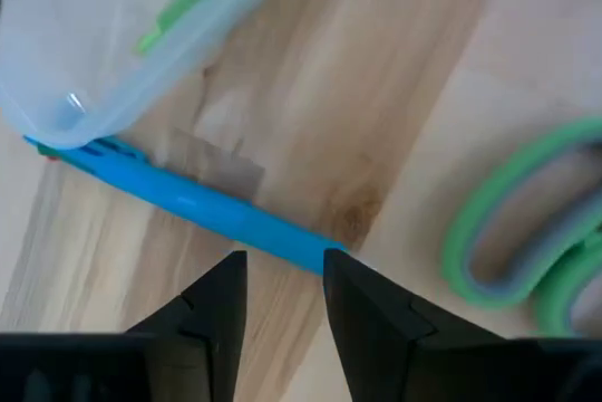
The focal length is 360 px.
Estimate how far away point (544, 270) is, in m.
0.116
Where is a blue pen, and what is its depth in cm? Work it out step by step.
Position in the image: (186, 203)
Edges: (174, 215), (190, 180)
Apparent size = √((190 - 174)² + (215 - 180)²) = 38 px
True size ≈ 1.4 cm
Distance = focal length · true size / apparent size = 360 · 1.4 / 38 = 13.3 cm
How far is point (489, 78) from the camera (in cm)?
12.0
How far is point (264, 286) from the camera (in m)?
0.144
